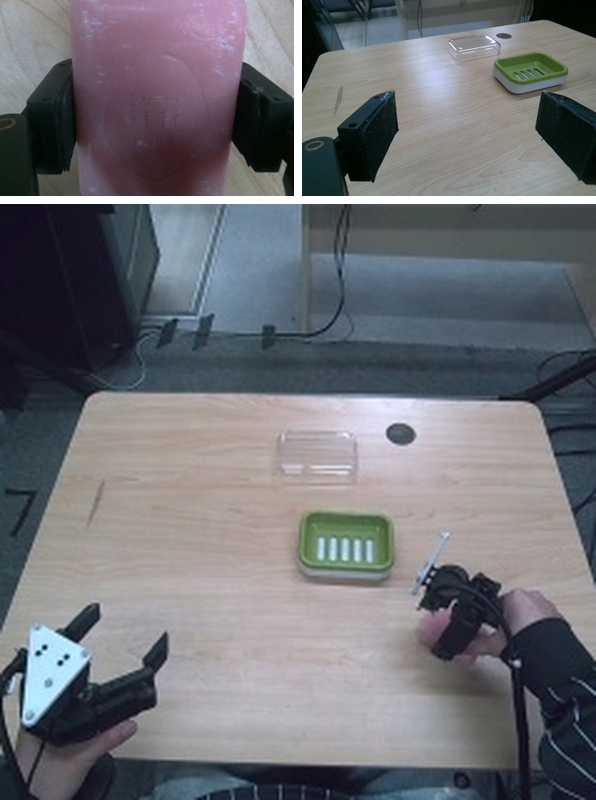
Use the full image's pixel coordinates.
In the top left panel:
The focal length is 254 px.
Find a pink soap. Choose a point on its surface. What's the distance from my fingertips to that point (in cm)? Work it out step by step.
Where the fingertips would meet: pixel (155, 82), depth ~ 11.2 cm
Pink soap: pixel (157, 91), depth ~ 6.5 cm
Forward = object depth - fingertip depth = 6.5 - 11.2 = -4.7 cm
Right of the fingertips ~ -0.3 cm
Down from the fingertips ~ -0.1 cm
Distance = sqrt(forward**2 + right**2 + down**2) = sqrt((-4.7)**2 + (-0.3)**2 + (-0.1)**2) = 4.7 cm
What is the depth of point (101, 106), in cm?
6.8
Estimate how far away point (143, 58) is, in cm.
6.3
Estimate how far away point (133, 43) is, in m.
0.063
